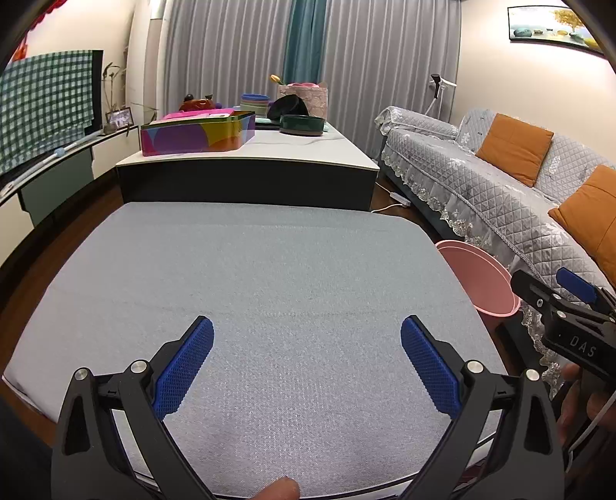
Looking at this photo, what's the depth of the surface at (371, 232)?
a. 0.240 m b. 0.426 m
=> b.
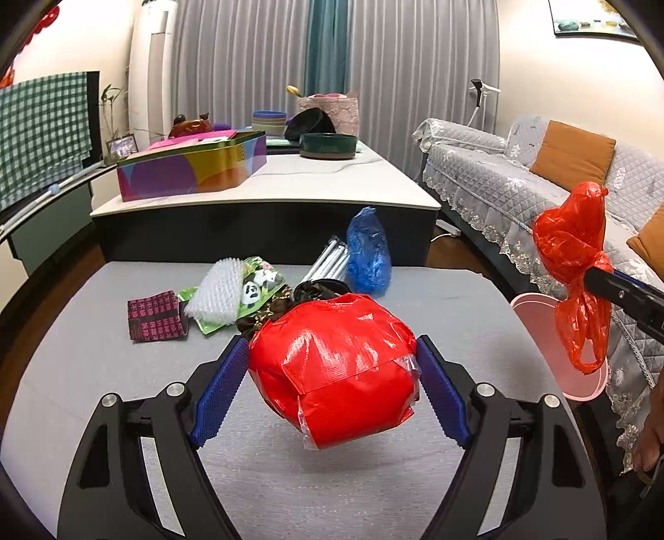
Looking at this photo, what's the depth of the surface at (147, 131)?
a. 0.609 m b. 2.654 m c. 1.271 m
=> c.
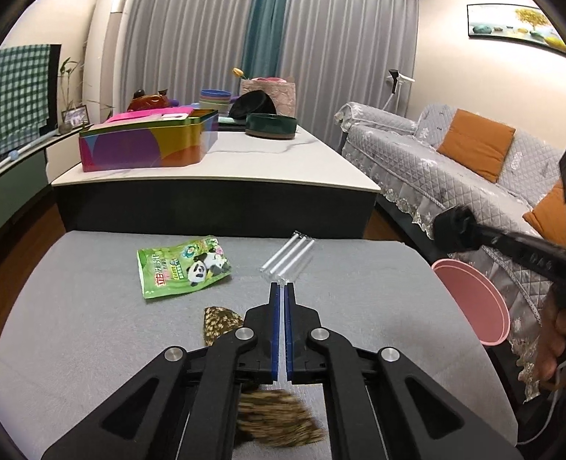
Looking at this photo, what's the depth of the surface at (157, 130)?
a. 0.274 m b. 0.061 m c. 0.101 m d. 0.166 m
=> a.
